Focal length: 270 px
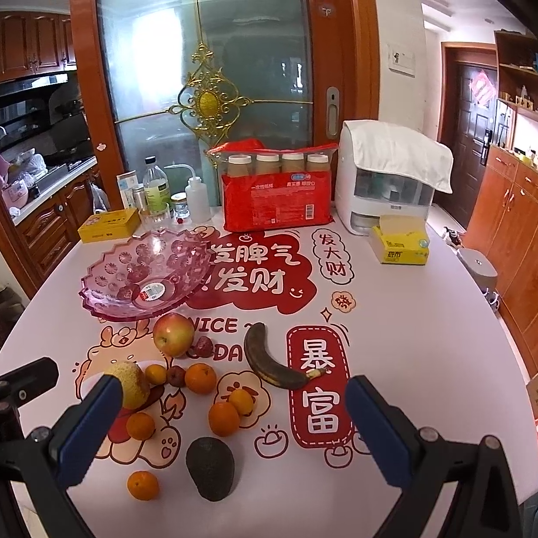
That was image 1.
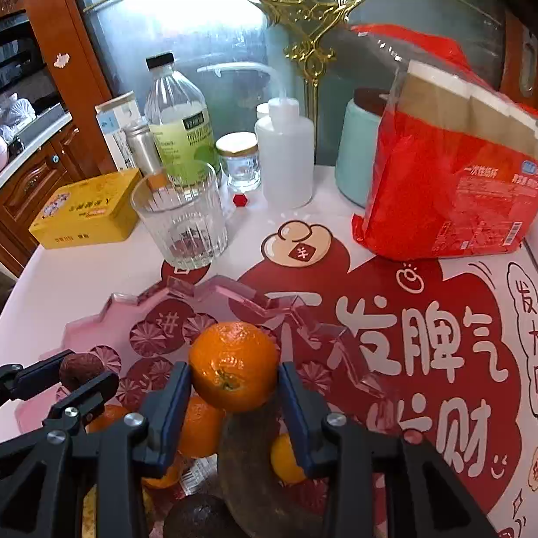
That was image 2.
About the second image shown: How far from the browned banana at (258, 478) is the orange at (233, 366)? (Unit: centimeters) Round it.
8
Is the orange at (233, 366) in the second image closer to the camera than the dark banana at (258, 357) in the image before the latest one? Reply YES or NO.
YES
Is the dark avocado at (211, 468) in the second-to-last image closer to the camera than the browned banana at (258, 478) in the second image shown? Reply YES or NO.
NO
